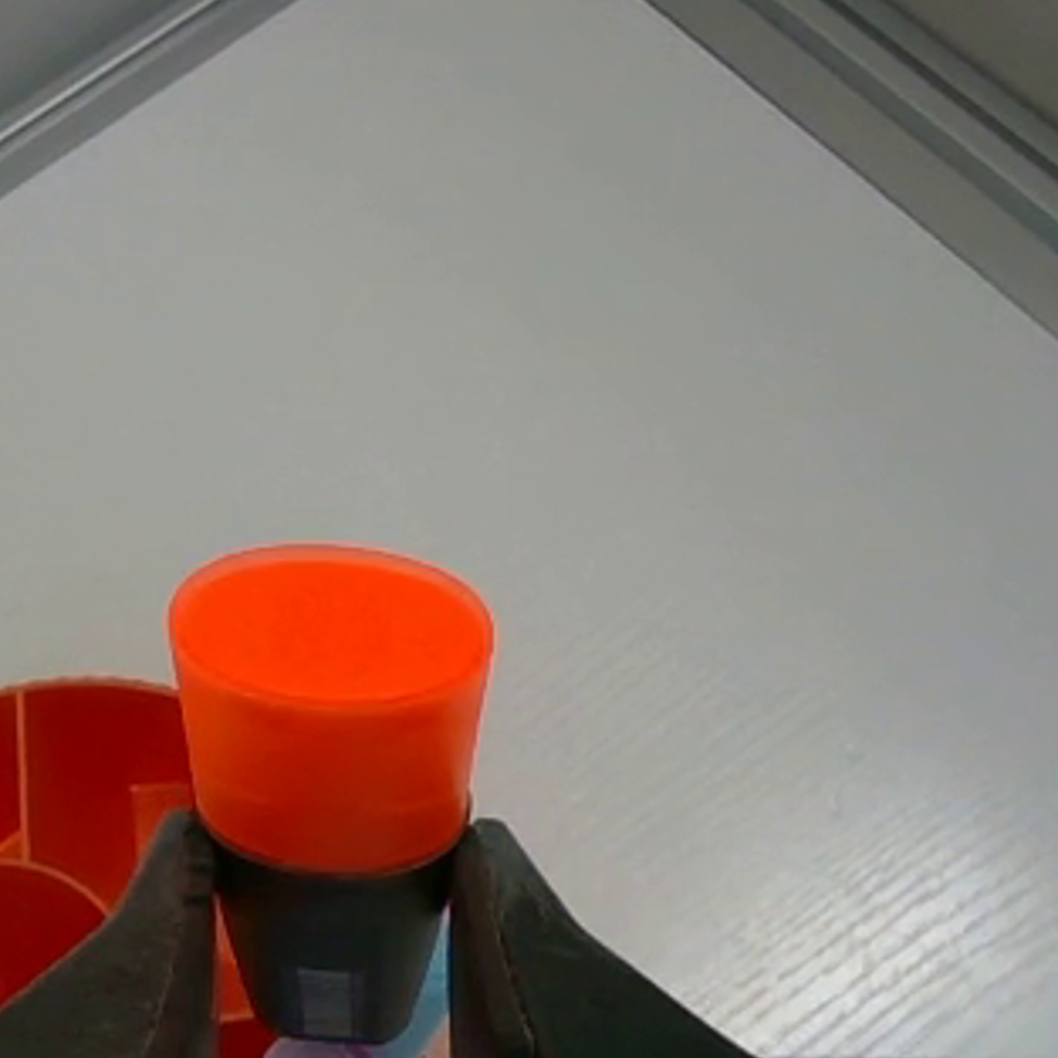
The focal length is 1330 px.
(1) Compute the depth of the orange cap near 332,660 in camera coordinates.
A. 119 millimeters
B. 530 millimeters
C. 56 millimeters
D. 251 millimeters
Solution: A. 119 millimeters
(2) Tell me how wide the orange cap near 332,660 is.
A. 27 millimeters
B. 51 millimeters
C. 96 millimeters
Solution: A. 27 millimeters
